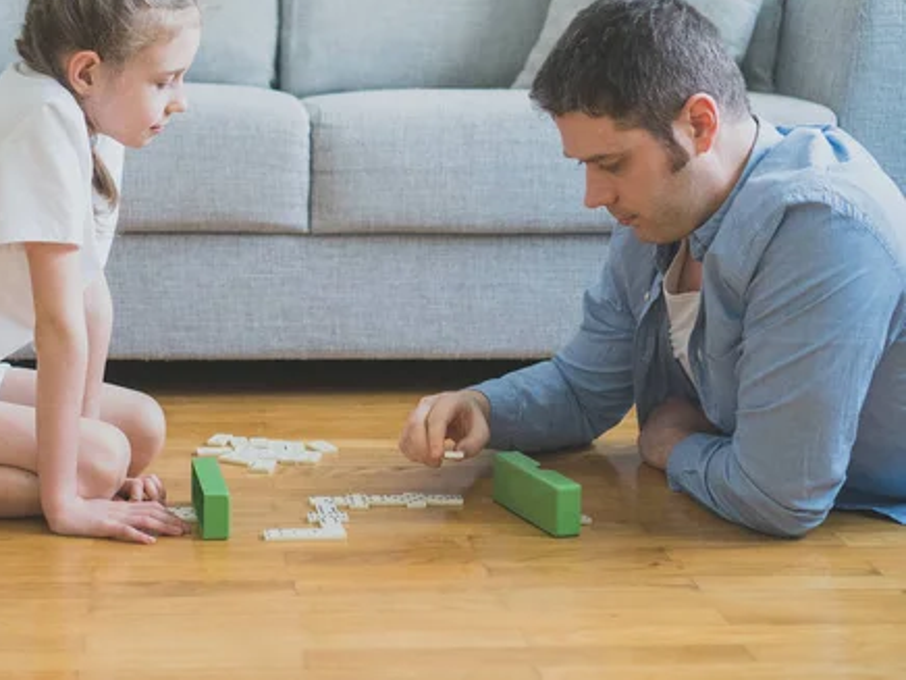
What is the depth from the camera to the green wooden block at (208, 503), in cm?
198.4
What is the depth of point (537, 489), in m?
2.05
